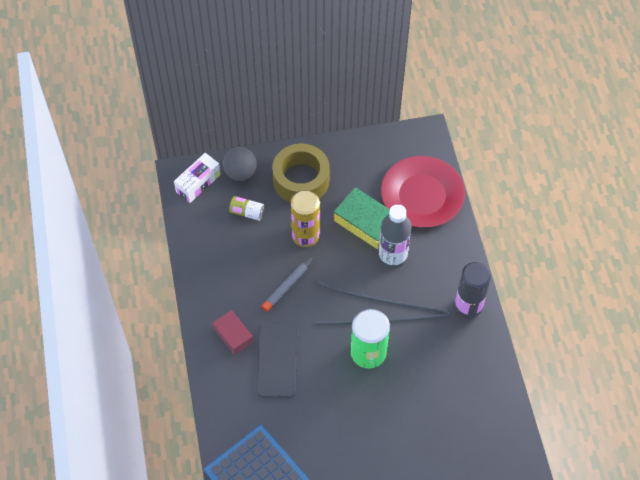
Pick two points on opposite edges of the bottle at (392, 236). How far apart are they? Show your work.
Real span ≈ 5.4 cm
Edges: (380, 235), (409, 238)
Apparent span = √((409 - 380)² + (238 - 235)²) = 29 px
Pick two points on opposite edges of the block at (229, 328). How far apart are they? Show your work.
Real span ≈ 7.2 cm
Edges: (221, 317), (244, 347)
Apparent span = √((244 - 221)² + (347 - 317)²) = 38 px
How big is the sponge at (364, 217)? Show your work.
Real span ≈ 9.0 cm
Edges: (342, 202), (380, 227)
Apparent span = √((380 - 342)² + (227 - 202)²) = 45 px
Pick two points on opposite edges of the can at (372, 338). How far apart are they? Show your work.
Real span ≈ 6.2 cm
Edges: (352, 337), (387, 340)
Apparent span = √((387 - 352)² + (340 - 337)²) = 35 px
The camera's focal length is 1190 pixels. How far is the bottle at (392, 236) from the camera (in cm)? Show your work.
Depth = focal length × real span / apparent span = 1190 × 5.4 / 29 = 221.6 cm
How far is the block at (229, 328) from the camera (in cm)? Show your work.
Depth = focal length × real span / apparent span = 1190 × 7.2 / 38 = 225.5 cm
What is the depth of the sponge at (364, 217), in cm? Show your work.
Depth = focal length × real span / apparent span = 1190 × 9.0 / 45 = 238.0 cm
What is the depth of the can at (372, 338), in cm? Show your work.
Depth = focal length × real span / apparent span = 1190 × 6.2 / 35 = 210.8 cm
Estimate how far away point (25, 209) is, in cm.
344.5
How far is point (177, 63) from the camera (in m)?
2.68
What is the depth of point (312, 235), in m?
2.28
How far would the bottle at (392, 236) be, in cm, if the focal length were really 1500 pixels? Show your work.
Depth = focal length × real span / apparent span = 1500 × 5.4 / 29 = 279.3 cm
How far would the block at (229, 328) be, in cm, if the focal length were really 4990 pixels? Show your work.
Depth = focal length × real span / apparent span = 4990 × 7.2 / 38 = 945.5 cm
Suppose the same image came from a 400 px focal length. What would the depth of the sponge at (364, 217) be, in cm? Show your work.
Depth = focal length × real span / apparent span = 400 × 9.0 / 45 = 80.0 cm
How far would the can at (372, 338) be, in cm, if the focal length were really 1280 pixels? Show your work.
Depth = focal length × real span / apparent span = 1280 × 6.2 / 35 = 226.7 cm
